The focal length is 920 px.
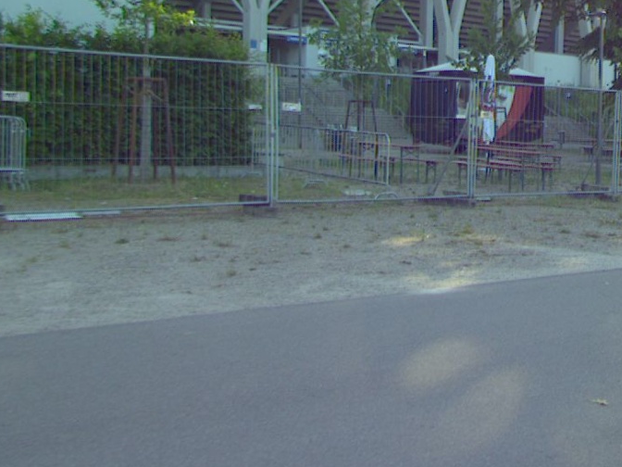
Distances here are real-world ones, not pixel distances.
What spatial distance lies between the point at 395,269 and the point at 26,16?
33.7ft

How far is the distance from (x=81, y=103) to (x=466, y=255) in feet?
34.7

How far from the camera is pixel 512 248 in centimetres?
948

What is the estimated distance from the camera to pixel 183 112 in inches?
727

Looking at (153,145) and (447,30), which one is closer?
(153,145)

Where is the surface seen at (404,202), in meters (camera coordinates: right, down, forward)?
(1.48, -0.46, 14.45)

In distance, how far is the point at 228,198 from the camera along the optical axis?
1416 cm

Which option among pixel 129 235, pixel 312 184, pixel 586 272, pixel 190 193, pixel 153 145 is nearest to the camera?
pixel 586 272

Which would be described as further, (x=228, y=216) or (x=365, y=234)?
(x=228, y=216)

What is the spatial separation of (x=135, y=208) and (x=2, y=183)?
3.06m

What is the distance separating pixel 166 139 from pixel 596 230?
959cm

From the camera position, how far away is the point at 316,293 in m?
7.31

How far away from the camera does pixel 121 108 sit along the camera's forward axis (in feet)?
52.7

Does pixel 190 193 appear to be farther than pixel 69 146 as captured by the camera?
No

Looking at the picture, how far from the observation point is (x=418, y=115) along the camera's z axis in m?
33.8

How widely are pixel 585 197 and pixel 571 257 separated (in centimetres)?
677

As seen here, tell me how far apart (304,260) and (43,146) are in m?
9.91

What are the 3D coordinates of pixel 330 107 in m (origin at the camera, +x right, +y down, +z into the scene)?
(1.21, -6.84, 52.21)

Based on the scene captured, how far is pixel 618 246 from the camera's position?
1019 centimetres

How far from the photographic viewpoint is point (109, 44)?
1764 centimetres

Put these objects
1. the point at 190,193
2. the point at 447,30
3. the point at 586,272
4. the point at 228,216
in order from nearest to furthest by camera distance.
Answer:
the point at 586,272
the point at 228,216
the point at 190,193
the point at 447,30

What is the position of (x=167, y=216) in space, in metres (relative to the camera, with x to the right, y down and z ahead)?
(-1.71, -0.22, 11.88)

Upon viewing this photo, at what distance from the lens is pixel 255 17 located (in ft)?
193
